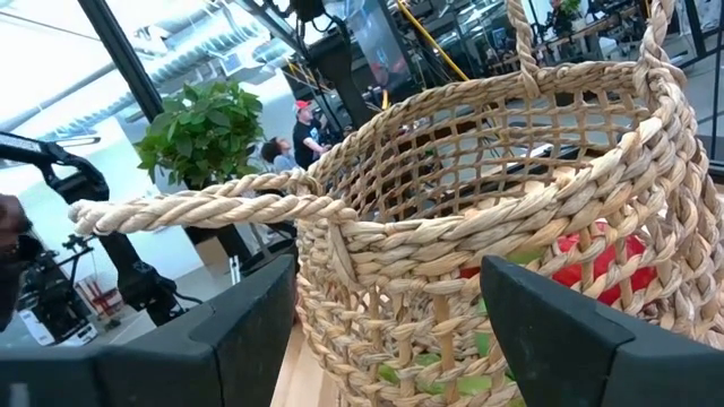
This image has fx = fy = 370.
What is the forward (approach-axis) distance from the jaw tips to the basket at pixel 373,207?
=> Roughly 0.282 m.
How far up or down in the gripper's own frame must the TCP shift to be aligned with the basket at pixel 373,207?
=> 0.089 m down.
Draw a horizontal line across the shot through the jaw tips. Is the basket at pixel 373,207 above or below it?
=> Above.
